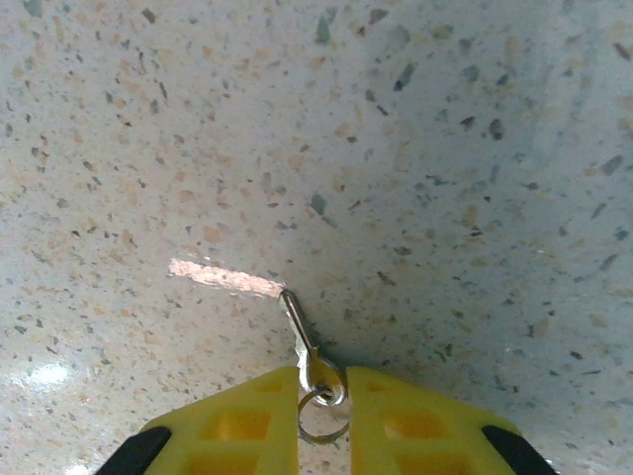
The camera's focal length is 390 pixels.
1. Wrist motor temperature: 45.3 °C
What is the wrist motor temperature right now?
The wrist motor temperature is 45.3 °C.
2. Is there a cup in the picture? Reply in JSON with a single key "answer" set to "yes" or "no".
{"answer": "no"}
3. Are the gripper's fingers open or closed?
The gripper looks nearly closed, with only a narrow gap between its fingers.
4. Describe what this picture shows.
A yellow gripper is at a small metal key on a ring, over a pale speckled surface with a light pinkish strip by the key's tip.
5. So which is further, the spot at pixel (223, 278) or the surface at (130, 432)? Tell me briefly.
I'd go with the surface at (130, 432).
